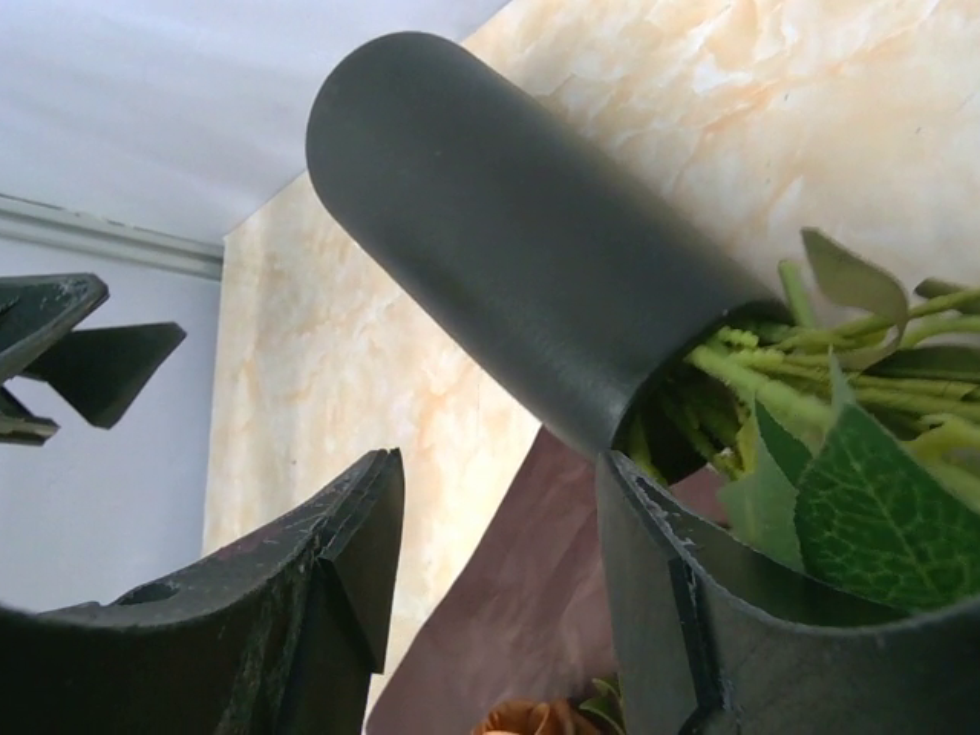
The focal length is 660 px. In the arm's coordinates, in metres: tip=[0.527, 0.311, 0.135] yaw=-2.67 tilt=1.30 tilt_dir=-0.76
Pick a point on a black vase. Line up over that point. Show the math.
Black vase: pixel (555, 267)
Where the gripper would land: (750, 492)
Gap right in the image ≈ -0.014 m
Gap up in the image ≈ 0.062 m
Image right, in the arm's axes = (cos(yaw), sin(yaw)) = (cos(-2.67), sin(-2.67)) = (-0.891, -0.454)
Image up, in the arm's axes = (-sin(yaw), cos(yaw)) = (0.454, -0.891)
Move = gap right × image right + gap up × image up = -0.014 × (-0.891, -0.454) + 0.062 × (0.454, -0.891) = (0.041, -0.049) m
Goal = tip + move = (0.527, 0.311) + (0.041, -0.049) = (0.568, 0.262) m
Distance to move = √(0.041² + (-0.049)²) = 0.064 m
Lined up before the move (within 0.02 m)? 0.064 ≥ 0.02, so no
